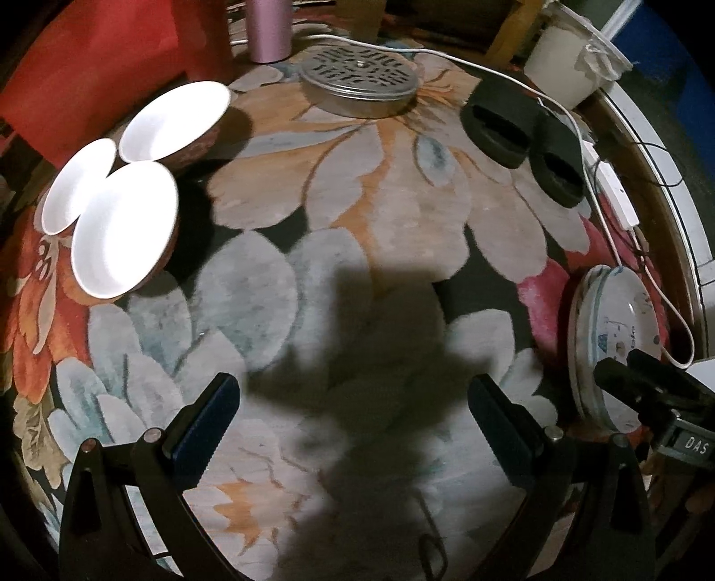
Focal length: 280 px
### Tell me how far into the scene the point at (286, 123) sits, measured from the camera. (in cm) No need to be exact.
Roughly 23 cm from the viewpoint.

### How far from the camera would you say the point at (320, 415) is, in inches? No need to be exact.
Estimated at 7 in.

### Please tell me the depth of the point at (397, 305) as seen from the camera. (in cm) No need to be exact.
That's 20 cm.

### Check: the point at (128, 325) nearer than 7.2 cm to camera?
No

